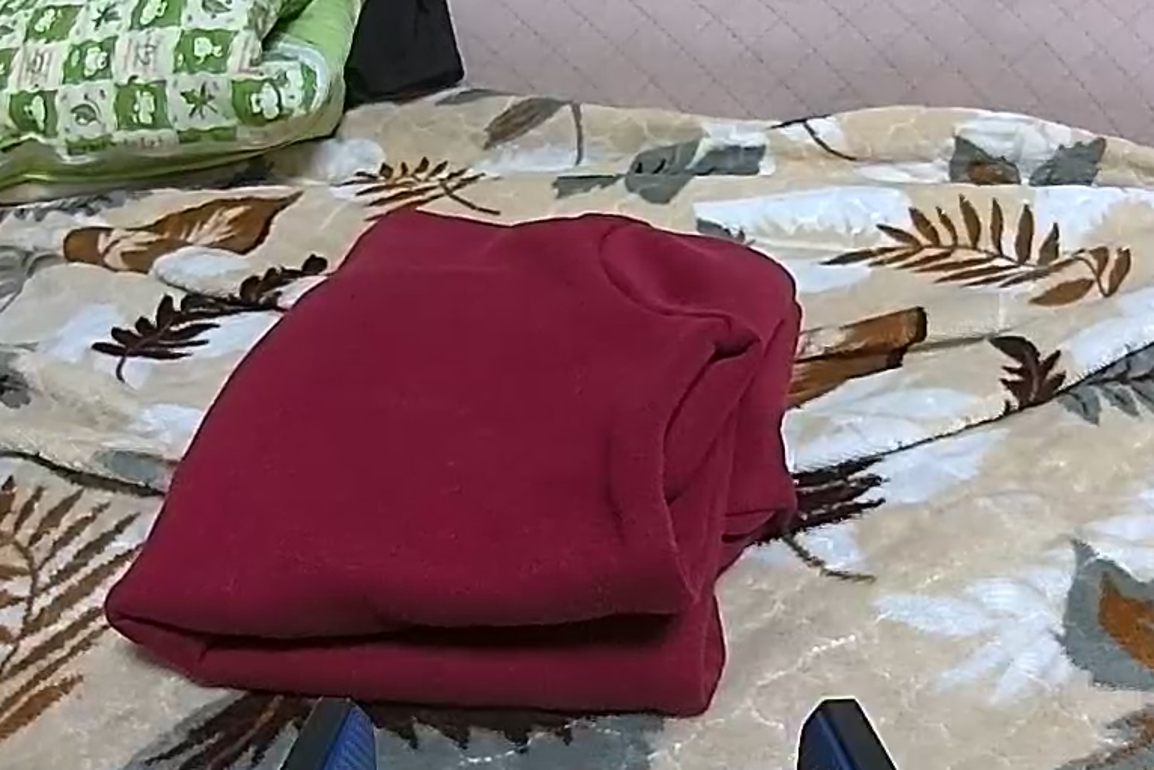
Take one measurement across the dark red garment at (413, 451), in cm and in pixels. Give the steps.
Actual size ≈ 20.2 cm
Edge pixels: (195, 437), (789, 476)
Size in pixels = √((789 − 195)² + (476 − 437)²) = 595 px
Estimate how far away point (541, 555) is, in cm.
22.9
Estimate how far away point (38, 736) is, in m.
0.255
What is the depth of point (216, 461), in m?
0.289
